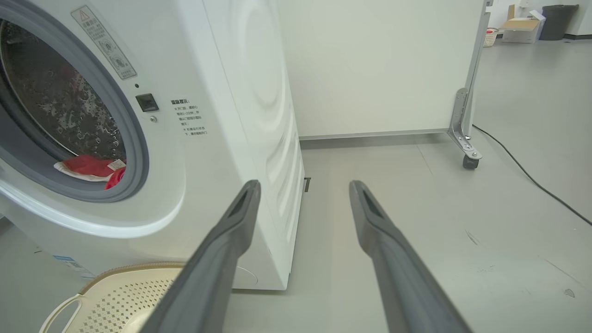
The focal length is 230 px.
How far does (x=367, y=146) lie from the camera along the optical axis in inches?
35.86

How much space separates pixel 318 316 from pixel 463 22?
0.846 m

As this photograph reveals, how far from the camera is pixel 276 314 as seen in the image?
17.93 inches

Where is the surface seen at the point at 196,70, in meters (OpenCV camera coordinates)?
(-0.099, -0.113, 0.227)

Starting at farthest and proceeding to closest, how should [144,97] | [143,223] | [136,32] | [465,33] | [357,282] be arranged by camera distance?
[465,33]
[357,282]
[143,223]
[144,97]
[136,32]

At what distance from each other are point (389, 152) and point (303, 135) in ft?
1.087

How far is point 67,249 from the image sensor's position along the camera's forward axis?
47.5 cm

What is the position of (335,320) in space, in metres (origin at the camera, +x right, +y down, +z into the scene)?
(0.078, 0.264, 0.428)

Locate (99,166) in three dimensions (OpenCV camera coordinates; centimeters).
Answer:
(-37.4, -3.1, 42.4)

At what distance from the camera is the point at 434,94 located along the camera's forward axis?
0.727 metres

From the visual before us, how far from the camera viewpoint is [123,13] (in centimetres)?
20.3

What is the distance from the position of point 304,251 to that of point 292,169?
217 millimetres

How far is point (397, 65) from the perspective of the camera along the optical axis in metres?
0.691

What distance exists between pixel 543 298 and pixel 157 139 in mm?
695

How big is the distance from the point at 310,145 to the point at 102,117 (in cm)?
70.5

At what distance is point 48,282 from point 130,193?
0.583 m

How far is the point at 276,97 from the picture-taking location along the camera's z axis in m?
0.496

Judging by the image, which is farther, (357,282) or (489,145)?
(489,145)

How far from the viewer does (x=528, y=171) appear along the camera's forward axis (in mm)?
641

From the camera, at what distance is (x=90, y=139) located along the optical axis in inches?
18.69

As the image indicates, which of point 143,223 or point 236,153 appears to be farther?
point 143,223

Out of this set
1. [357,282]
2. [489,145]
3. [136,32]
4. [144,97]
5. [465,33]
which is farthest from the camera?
[489,145]

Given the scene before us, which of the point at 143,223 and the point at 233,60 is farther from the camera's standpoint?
the point at 143,223
